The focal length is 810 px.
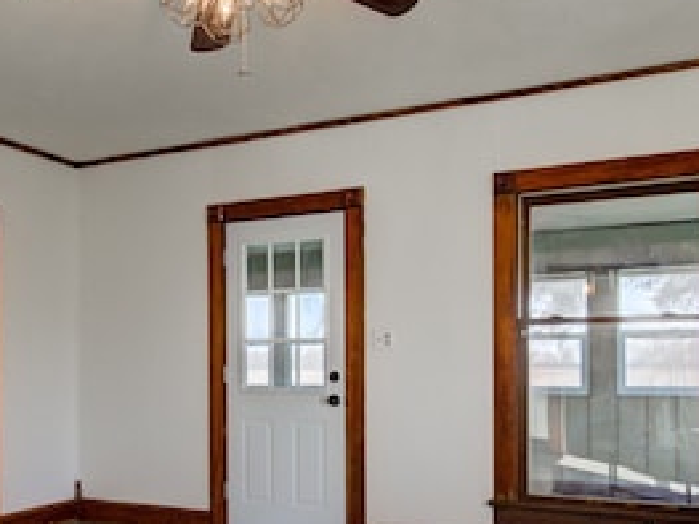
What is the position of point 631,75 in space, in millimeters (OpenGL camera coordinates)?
(1418, 930, -4545)

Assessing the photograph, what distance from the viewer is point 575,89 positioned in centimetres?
465

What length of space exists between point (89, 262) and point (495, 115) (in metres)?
3.02

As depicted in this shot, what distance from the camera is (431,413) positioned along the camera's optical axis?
186 inches

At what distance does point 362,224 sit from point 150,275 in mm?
1622

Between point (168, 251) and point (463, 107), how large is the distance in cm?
217

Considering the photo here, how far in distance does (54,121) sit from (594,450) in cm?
367

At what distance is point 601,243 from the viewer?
462cm

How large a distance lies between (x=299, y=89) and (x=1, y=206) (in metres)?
2.19

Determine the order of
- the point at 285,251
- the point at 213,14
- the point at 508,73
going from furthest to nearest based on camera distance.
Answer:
the point at 285,251
the point at 508,73
the point at 213,14

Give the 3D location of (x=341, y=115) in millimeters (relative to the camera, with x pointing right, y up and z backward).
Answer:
(-78, 866, -5074)

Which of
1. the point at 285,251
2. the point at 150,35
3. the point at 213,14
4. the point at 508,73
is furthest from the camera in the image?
the point at 285,251

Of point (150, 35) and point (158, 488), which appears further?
point (158, 488)

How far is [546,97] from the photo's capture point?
471 centimetres

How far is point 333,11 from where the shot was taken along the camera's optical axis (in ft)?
11.8

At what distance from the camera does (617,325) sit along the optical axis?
4516mm

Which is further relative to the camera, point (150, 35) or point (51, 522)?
point (51, 522)

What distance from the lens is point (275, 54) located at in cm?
406

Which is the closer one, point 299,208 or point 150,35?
point 150,35

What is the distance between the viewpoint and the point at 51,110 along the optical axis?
4.67 metres

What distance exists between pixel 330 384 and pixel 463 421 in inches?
33.9

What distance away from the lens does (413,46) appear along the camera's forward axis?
159 inches

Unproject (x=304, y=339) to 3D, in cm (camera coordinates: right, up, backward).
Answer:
(-31, -50, -513)
